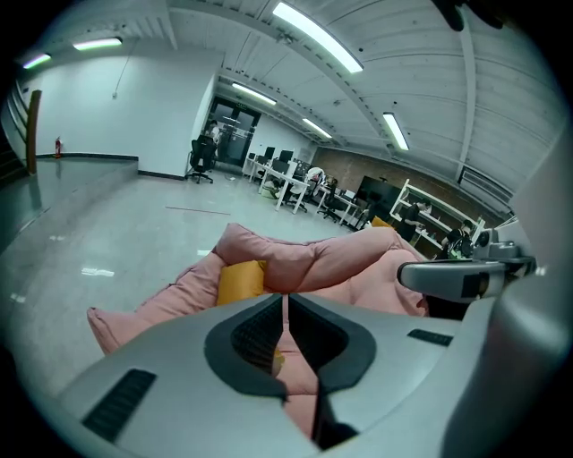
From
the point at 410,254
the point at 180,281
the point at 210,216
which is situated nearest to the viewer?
the point at 410,254

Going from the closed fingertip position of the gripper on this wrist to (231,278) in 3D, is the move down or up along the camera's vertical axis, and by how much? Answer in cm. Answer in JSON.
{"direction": "down", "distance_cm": 11.3}

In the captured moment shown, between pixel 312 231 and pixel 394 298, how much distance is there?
2.374 m

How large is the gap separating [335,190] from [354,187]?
2.428 ft

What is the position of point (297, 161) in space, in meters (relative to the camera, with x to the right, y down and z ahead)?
(0.206, -1.371, 2.563)

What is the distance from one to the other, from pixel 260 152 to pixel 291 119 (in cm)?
165.3

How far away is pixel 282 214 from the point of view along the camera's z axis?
9.155 ft

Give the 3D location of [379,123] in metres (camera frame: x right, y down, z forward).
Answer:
(2.186, -2.512, 2.360)

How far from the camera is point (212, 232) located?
1.421m

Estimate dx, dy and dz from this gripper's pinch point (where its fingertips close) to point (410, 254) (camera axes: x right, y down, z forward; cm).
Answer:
(34.2, 2.0, 19.2)

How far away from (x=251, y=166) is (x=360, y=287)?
511.3 centimetres

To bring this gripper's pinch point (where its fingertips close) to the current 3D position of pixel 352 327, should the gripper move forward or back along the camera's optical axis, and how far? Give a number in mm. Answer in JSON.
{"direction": "back", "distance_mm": 59}

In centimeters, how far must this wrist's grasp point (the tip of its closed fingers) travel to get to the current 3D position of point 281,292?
45.6

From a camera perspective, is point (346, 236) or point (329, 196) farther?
point (329, 196)

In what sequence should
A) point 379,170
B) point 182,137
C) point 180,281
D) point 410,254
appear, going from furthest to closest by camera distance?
point 379,170 → point 182,137 → point 180,281 → point 410,254

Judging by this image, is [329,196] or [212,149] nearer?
[212,149]

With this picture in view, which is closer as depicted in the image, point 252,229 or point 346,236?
point 346,236

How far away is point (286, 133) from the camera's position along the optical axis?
4651 mm

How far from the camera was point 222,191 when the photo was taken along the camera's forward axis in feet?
8.556

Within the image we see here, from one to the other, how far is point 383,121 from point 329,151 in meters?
2.885

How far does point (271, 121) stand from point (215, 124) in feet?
6.621

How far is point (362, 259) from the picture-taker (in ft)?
1.334

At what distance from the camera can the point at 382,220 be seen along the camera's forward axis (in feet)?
8.624

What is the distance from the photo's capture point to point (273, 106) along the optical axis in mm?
3486

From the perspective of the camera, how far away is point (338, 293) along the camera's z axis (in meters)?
0.384

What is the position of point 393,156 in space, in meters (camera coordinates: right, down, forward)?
(3.208, -2.183, 3.178)

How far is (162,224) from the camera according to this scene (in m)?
1.135
